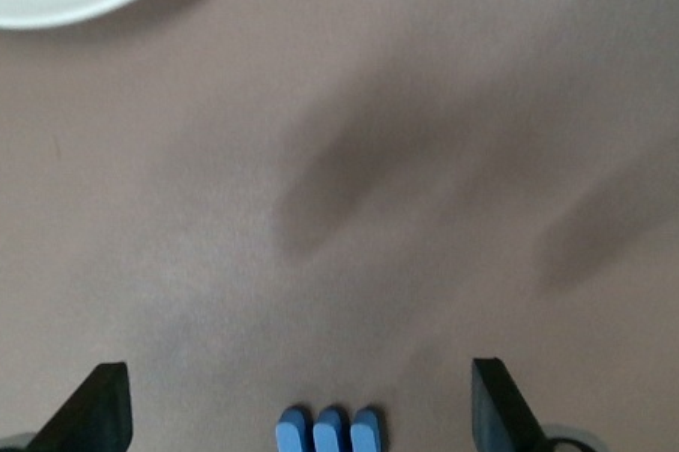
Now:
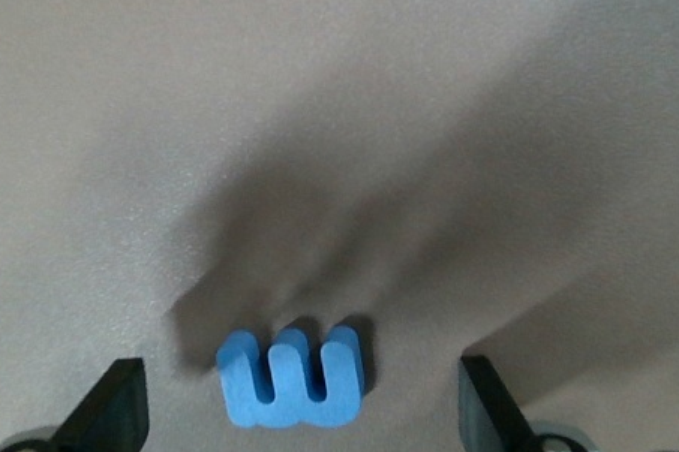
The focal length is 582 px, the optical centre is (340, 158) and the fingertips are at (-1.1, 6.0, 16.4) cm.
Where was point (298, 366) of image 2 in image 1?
[333, 437]
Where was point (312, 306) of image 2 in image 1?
[345, 394]
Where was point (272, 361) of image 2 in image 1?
[315, 433]
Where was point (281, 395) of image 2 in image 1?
out of view
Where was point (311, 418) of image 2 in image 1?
out of view
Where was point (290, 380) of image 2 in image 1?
[327, 448]
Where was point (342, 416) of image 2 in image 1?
out of view
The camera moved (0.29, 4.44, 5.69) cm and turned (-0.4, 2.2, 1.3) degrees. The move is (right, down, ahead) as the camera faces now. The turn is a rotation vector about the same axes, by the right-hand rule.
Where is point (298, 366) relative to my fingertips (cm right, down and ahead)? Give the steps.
Same point in image 1: (333, 437)
Lens distortion: small
Corrected for the turn = (333, 437) rotated by (0.4, -2.2, -1.3) degrees = (317, 433)
Parallax in y = 433 - 366 = 67 px
Pixels from centre = 433 - 158 = 275 px
Depth = (focal length * move down - pixels from centre * move ahead) / parallax = (582 * 4.44 - 275 * 5.69) / 67 = (2584.08 - 1564.75) / 67 = 1019.33 / 67 = 15.2 cm
Right of the camera = (x - centre x) * depth / focal length = (298 - 340) * 15.2 / 582 = -1.1 cm
Down from the camera = (y - centre y) * depth / focal length = (366 - 158) * 15.2 / 582 = 5.4 cm
Offset = (right, down, depth) - fingertips = (-1.1, 5.4, 15.2) - (-1.1, 6.0, 16.4) = (0.0, -0.6, -1.2) cm
Between the fingers? yes
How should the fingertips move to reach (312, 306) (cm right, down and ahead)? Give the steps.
Same point in image 1: (345, 394)
Lens distortion: small
Corrected for the turn = (345, 394) rotated by (0.4, -2.2, -1.3) degrees = (328, 389)
Parallax in y = 389 - 306 = 83 px
Pixels from centre = 389 - 158 = 231 px
Depth = (focal length * move down - pixels from centre * move ahead) / parallax = (582 * 4.44 - 231 * 5.69) / 83 = (2584.08 - 1314.39) / 83 = 1269.69 / 83 = 15.3 cm
Right of the camera = (x - centre x) * depth / focal length = (312 - 340) * 15.3 / 582 = -0.7 cm
Down from the camera = (y - centre y) * depth / focal length = (306 - 158) * 15.3 / 582 = 3.9 cm
Offset = (right, down, depth) - fingertips = (-0.7, 3.9, 15.3) - (-1.1, 6.0, 16.4) = (0.4, -2.1, -1.1) cm
Between the fingers? no
